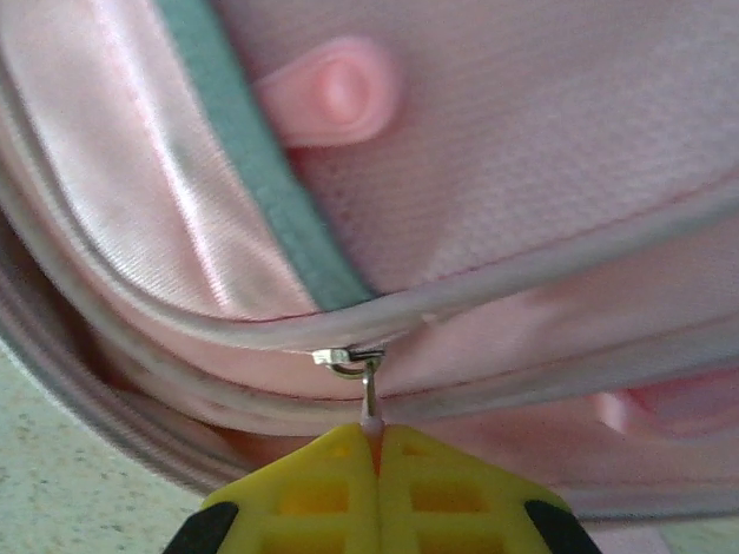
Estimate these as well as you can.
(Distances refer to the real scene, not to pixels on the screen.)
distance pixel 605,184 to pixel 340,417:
7.7cm
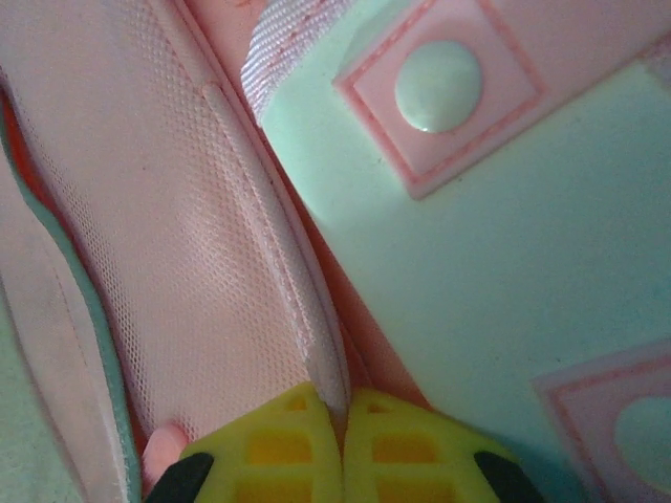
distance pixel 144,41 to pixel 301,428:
9.4cm
